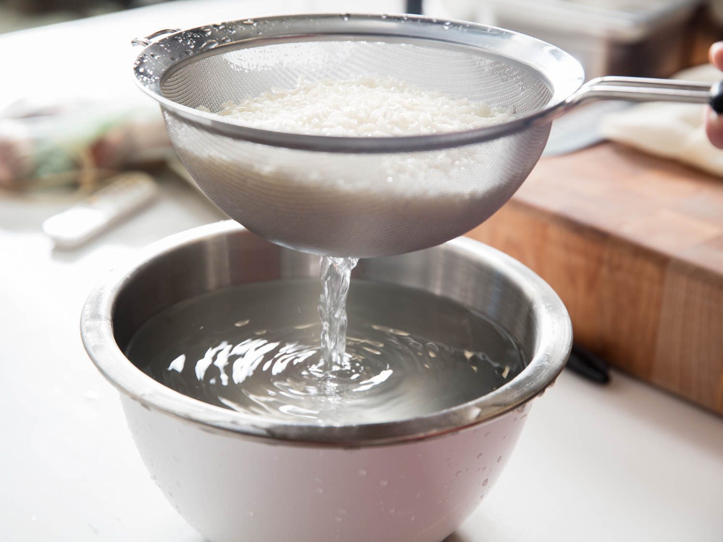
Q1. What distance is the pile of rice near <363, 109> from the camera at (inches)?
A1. 19.1 inches

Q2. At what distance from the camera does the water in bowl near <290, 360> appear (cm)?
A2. 54.8 centimeters

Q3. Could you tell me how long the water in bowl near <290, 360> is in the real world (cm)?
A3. 18.3 centimeters

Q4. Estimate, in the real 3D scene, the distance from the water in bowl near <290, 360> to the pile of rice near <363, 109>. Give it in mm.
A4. 129 millimeters

